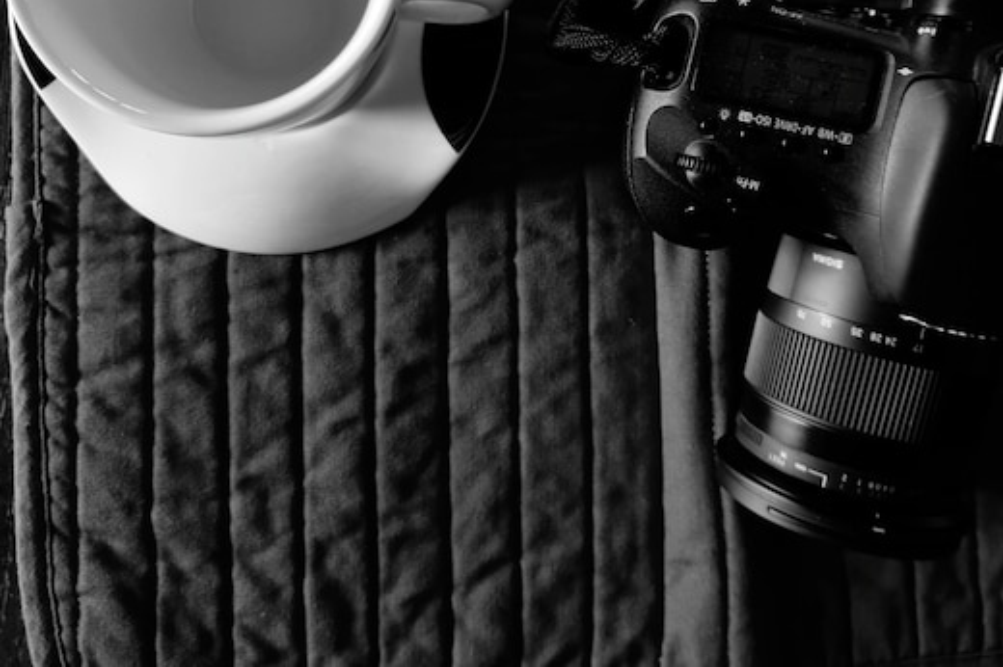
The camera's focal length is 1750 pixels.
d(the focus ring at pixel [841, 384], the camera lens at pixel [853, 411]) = 0.8 centimeters
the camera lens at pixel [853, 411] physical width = 7.6 centimeters
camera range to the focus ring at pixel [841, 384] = 46.6 centimeters
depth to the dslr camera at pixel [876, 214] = 45.1 centimeters
